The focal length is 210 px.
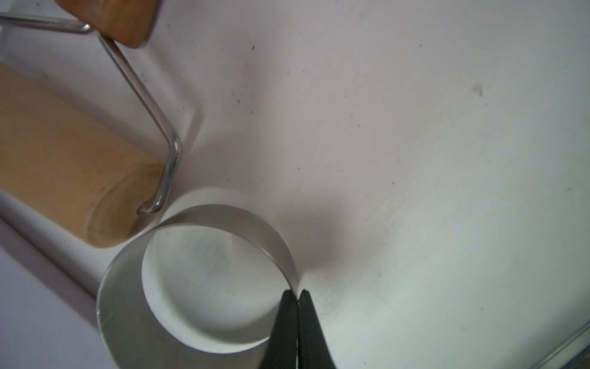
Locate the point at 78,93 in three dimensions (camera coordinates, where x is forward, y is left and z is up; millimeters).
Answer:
(97, 102, 39)

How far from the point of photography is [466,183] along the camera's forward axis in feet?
0.298

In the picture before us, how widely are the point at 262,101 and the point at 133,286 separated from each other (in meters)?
0.104

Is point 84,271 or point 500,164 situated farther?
point 84,271

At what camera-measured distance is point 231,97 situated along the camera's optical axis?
9.4 centimetres

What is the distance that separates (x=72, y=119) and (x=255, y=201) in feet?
0.264

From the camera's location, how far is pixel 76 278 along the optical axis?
0.116 m

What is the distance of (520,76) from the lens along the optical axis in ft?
0.274

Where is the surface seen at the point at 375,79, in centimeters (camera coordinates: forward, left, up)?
(8.8, -3.4, 4.1)

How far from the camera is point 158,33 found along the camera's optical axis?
0.092 meters

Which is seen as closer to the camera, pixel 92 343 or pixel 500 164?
pixel 500 164

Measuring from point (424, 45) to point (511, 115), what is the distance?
0.045 meters

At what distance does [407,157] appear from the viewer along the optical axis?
0.091 metres

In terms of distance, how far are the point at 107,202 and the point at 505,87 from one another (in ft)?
0.527

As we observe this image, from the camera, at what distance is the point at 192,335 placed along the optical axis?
0.360 feet

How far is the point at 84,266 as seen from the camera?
0.115 meters

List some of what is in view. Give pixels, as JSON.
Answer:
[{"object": "ring", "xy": [230, 215]}]

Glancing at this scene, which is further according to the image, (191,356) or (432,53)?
(191,356)
